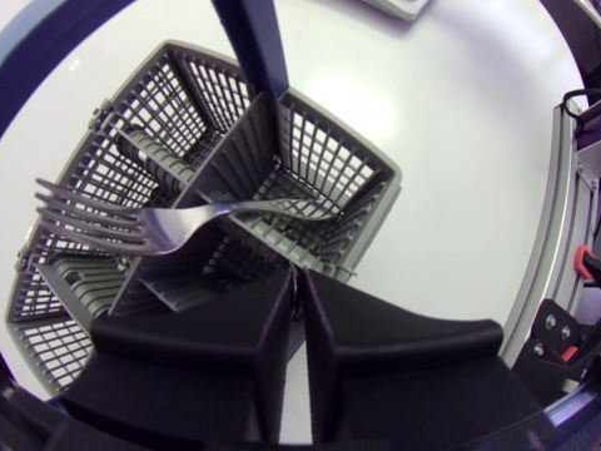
**need distance the spot at (85,112) to the spot at (377,108)
Give it in mm. Tell me briefly.**
Roughly 325mm.

**What distance separates the spot at (351,77) from the spot at (346,93), in mm? Tell me briefly.**
Approximately 21mm.

**Let me know the depth of the spot at (346,93). Give it in mm. Tell me briefly.**
Somewhere near 247mm.

**I'd like the distance from the camera to the spot at (377,108). Give it in mm. Tell me briefly.**
Looks like 246mm.

**please estimate depth for the spot at (70,105)
Give it in mm. Answer in a sentence.**
Its depth is about 242mm.

**Could you estimate how far the spot at (450,143) is from the camera, in mm? Answer in a sentence.**
The depth is 245mm.

